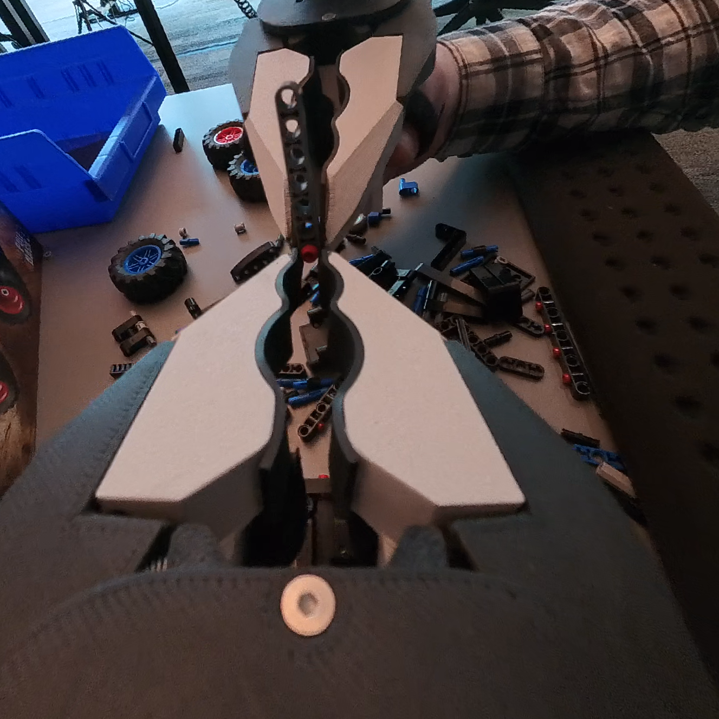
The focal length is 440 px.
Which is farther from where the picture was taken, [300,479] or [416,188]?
[416,188]

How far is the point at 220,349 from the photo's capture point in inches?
3.55

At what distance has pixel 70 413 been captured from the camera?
0.275m

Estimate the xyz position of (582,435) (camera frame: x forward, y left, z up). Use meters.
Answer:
(0.229, -0.105, -0.034)

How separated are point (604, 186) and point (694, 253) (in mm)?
68

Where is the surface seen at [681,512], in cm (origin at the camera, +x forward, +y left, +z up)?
(19.6, -12.4, -5.7)

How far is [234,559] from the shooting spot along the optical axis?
0.211 m

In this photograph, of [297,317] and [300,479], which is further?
[297,317]

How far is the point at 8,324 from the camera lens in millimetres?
277

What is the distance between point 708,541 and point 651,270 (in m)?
0.136

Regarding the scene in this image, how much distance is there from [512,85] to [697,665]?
0.288 m

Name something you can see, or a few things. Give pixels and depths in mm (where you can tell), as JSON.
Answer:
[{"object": "dark holed beam", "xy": [298, 165], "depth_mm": 128}, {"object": "blue bin", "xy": [45, 131]}, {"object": "blue hub", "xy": [147, 266], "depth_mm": 309}, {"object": "small red pin", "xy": [309, 253]}, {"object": "plaid sleeve", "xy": [636, 64], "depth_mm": 263}, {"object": "grey bench", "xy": [484, 187], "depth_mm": 336}]

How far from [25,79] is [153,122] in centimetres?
15.8

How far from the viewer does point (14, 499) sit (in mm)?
62

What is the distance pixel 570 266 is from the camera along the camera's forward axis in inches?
10.49

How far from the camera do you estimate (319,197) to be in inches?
5.62

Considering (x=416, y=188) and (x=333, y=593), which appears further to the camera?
(x=416, y=188)

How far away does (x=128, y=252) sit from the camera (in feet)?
1.037
